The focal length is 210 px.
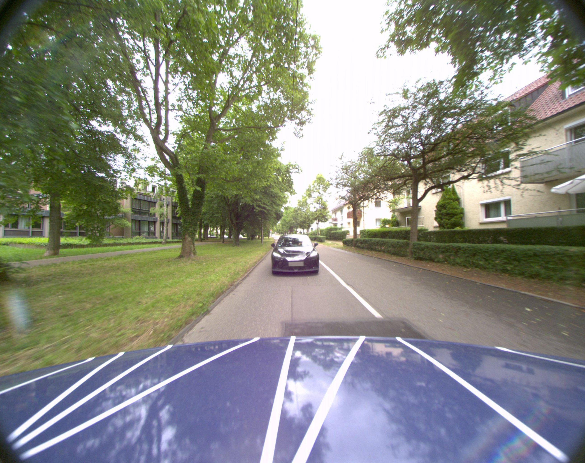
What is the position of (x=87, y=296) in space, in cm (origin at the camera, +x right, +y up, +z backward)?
(-517, -158, -515)

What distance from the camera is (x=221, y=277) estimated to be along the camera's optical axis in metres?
7.44

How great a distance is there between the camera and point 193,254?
11.9 m

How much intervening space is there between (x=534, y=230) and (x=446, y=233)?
4.36 metres

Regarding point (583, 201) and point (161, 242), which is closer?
point (583, 201)

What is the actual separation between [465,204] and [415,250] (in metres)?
8.41

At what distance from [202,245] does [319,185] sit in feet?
68.7

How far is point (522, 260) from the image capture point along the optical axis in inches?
229

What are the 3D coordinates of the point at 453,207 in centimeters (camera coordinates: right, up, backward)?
(1157, 192, -1488)

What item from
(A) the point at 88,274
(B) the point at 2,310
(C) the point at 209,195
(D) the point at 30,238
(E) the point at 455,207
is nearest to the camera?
(B) the point at 2,310

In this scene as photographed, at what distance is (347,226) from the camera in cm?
3929

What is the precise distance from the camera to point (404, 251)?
11.1m

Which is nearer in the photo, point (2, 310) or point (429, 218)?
point (2, 310)

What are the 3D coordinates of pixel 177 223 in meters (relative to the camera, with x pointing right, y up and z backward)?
(-21.80, 1.90, -38.39)

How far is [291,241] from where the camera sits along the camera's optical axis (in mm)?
11246

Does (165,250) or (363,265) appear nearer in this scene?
(363,265)

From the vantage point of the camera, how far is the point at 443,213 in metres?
15.4

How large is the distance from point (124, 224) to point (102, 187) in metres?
23.3

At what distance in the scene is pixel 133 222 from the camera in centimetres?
3053

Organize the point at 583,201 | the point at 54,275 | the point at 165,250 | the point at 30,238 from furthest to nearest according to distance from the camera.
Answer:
the point at 30,238, the point at 165,250, the point at 583,201, the point at 54,275

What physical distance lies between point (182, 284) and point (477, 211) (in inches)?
713

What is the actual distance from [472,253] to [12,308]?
518 inches

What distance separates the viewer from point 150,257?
1414 cm
